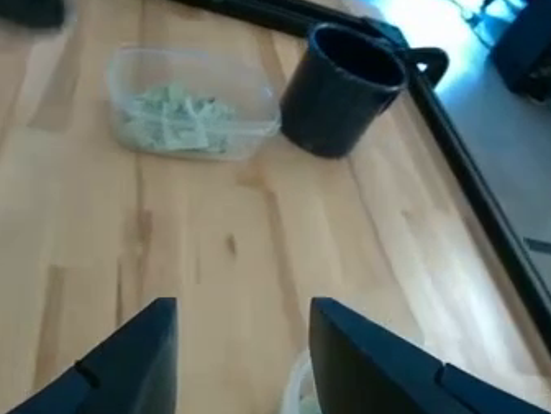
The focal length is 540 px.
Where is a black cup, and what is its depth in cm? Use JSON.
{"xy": [348, 81], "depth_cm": 45.1}
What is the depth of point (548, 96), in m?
3.298
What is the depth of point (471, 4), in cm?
394.2
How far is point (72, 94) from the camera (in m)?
0.452
